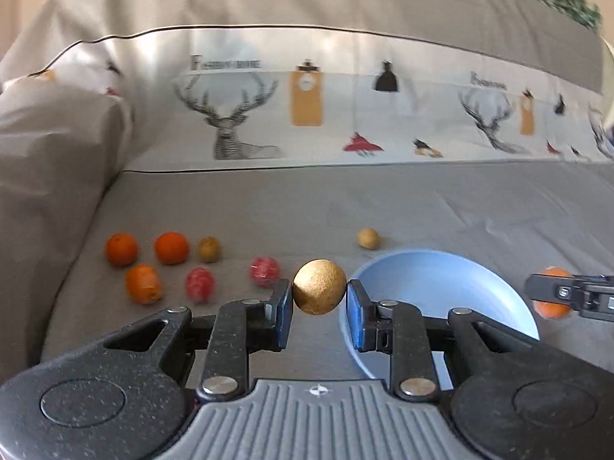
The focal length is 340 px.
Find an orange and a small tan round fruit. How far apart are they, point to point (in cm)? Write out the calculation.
Orange: at (120, 248), depth ≈ 31.3 cm
Small tan round fruit: at (319, 283), depth ≈ 13.6 cm
Difference in the image plane ≈ 21.4 cm
Depth difference = 31.3 − 13.6 = 17.7 cm
Distance = √(difference in the image plane² + depth difference²) = √(21.4² + 17.7²) = 27.8 cm
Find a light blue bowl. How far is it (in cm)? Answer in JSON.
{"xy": [434, 281], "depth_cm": 35.2}
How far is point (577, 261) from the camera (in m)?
0.403
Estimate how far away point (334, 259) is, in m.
0.382
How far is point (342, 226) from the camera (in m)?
0.434
